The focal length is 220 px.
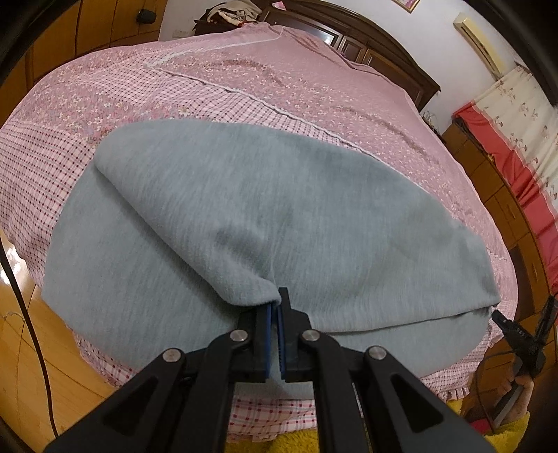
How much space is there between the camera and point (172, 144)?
5.74 inches

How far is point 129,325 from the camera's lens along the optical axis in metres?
0.095

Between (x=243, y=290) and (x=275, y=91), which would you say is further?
(x=275, y=91)

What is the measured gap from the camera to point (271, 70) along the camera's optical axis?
11.98 inches

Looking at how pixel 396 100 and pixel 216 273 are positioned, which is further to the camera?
pixel 396 100

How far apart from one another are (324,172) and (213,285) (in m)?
0.140

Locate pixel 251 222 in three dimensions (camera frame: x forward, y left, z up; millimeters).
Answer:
(135, 11, 9)

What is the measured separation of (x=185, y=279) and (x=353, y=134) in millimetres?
292

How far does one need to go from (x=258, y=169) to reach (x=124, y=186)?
0.335 ft

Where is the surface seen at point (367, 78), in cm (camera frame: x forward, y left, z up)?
(116.9, -75.6, 121.6)

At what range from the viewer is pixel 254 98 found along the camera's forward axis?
0.230m

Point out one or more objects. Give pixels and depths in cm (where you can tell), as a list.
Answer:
- black cable (31,331)
- pink bed (314,91): 32.3 cm
- dark headboard (366,38)
- wooden floor (21,314)

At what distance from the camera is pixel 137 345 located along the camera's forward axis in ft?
0.302

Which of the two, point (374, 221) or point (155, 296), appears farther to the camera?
point (374, 221)

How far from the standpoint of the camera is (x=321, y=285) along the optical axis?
0.136 meters

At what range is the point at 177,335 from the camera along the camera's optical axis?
0.102m

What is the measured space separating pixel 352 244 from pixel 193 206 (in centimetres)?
12.0

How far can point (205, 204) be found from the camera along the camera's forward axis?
0.414ft
